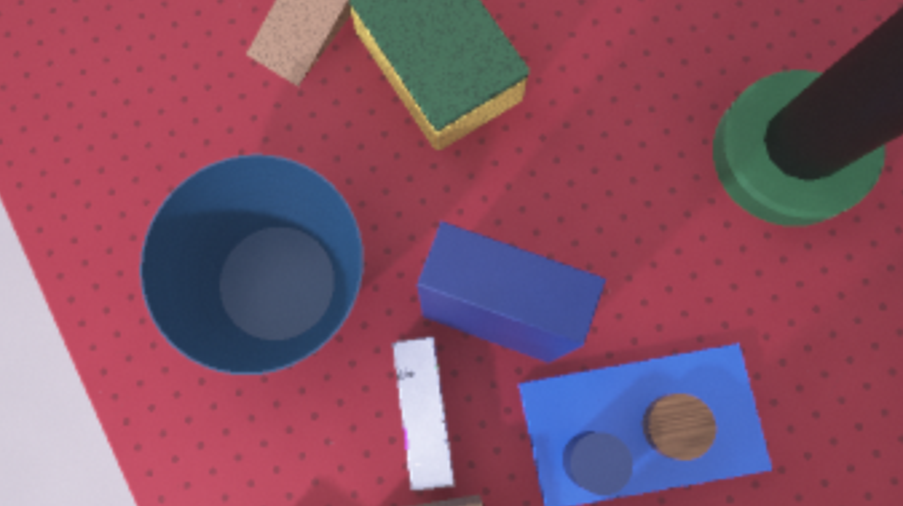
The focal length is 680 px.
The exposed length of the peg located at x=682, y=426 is 1.3 cm.
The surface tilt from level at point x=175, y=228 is 71 deg.
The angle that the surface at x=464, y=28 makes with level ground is 0 deg.
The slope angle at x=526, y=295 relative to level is 0 deg.
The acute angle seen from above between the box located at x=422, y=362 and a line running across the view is 82 deg.
